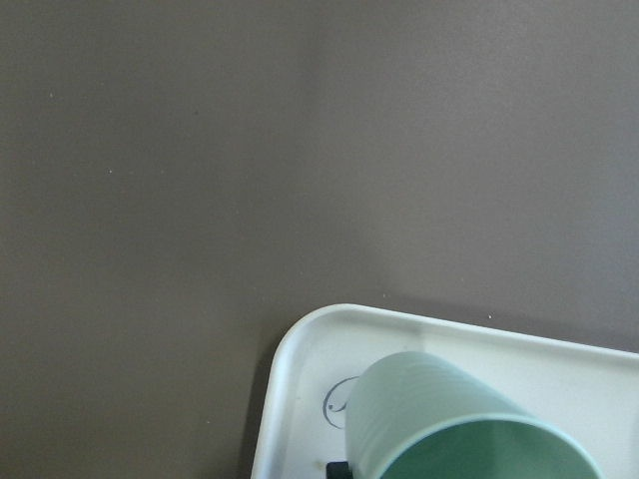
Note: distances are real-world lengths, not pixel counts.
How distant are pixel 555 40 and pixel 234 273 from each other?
204mm

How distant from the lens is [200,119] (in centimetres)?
22.0

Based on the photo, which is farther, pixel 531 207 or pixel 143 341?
pixel 531 207

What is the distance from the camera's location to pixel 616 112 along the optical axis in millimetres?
246

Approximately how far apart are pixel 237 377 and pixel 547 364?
0.159 metres

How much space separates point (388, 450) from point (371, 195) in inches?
4.73

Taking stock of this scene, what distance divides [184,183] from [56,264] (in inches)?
2.71

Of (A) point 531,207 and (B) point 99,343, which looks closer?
(B) point 99,343

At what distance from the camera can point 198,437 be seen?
0.221 meters

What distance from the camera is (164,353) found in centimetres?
21.9

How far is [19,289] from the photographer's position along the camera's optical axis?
21.1cm

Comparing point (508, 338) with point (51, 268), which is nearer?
point (51, 268)

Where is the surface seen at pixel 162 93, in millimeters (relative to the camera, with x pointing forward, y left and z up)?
(217, 74, 70)

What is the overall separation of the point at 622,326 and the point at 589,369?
0.030m

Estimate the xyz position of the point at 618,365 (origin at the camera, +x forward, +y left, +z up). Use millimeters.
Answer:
(244, -158, -65)

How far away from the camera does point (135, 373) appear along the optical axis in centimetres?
21.7

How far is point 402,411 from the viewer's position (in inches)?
7.00

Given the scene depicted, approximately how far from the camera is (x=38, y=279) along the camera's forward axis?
0.695ft

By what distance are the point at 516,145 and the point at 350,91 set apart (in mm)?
90

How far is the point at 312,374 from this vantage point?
0.226m

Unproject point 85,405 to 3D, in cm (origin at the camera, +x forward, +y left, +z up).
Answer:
(21.5, 10.9, -7.6)
